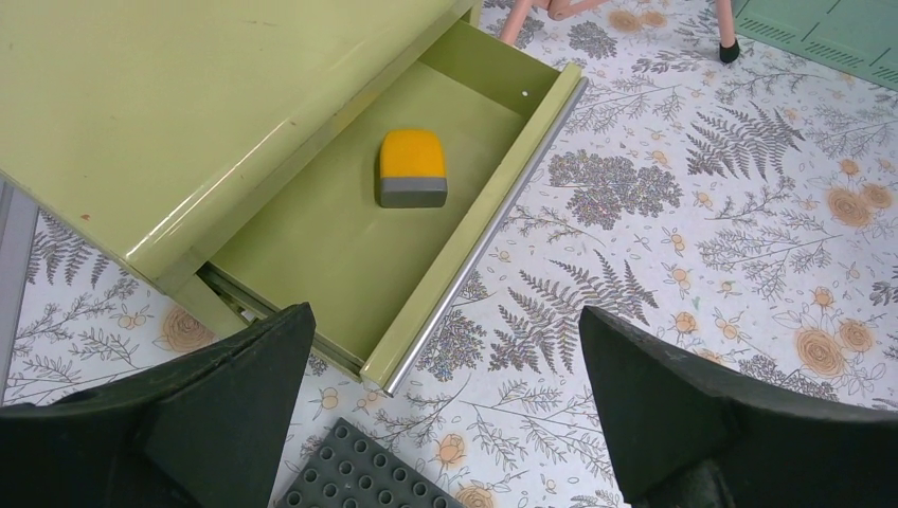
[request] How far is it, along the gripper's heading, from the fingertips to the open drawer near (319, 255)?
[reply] approx. 4.0 inches
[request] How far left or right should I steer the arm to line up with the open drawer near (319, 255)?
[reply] left by 3.2 inches
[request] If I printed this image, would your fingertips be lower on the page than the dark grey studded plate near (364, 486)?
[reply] no
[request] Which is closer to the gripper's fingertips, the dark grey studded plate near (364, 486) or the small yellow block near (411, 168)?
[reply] the small yellow block
